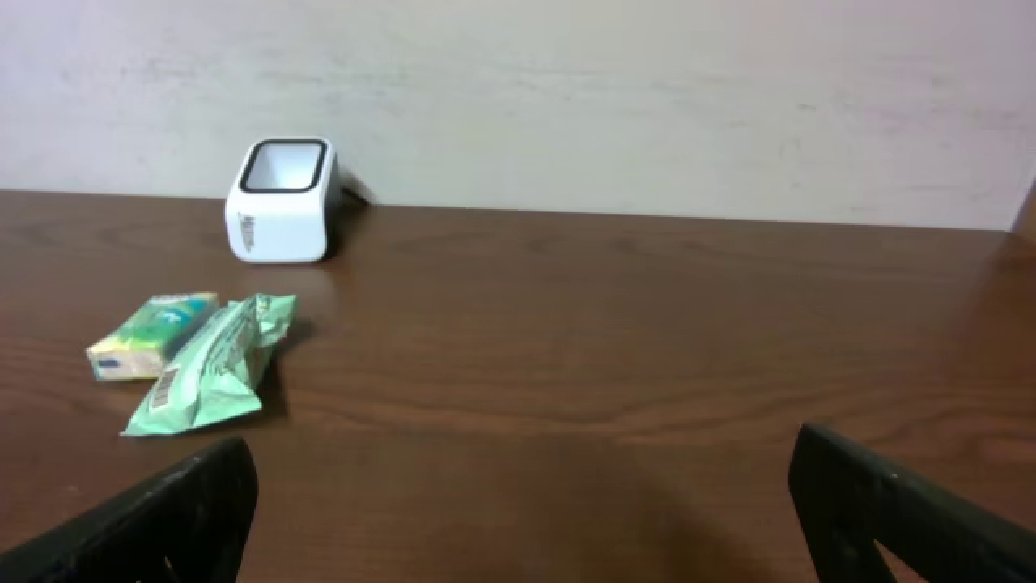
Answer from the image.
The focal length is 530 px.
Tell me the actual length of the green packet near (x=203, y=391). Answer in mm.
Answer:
105 mm
